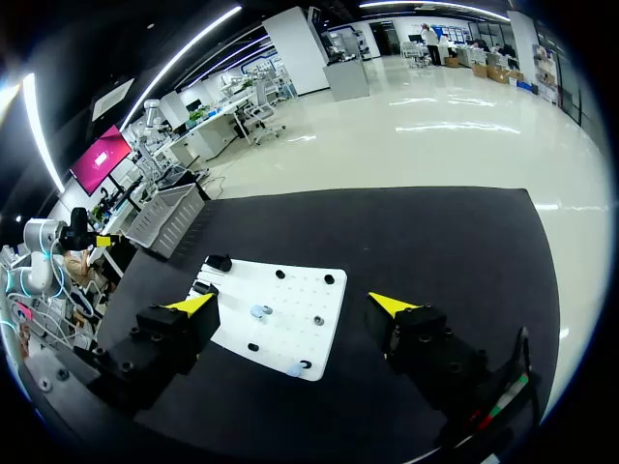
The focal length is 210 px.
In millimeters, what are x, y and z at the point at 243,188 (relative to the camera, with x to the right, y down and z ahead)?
(-622, -431, 2245)

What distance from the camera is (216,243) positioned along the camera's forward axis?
17.65 inches

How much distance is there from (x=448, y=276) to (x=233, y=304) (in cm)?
32.7

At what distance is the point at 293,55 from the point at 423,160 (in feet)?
14.15

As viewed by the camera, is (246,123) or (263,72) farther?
(263,72)

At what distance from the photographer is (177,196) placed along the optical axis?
669 mm

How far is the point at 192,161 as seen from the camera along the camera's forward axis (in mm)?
4052

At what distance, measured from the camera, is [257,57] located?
14.257 ft

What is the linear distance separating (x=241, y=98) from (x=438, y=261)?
469.4 cm

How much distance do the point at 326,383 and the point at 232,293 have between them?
21.4cm

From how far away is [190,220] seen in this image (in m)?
0.56

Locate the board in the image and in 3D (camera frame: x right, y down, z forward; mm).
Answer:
[291,333], at (-9, 144, 246)

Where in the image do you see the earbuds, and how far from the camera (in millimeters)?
(259,311), 280 millimeters

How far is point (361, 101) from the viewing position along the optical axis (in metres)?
2.89

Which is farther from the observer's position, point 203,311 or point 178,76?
point 178,76

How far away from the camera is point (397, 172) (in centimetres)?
147.5

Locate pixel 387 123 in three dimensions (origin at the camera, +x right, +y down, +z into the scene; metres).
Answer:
(1.082, -1.248, 2.089)

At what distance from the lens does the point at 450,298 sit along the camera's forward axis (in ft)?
0.64

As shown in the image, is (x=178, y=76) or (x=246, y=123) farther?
(x=178, y=76)
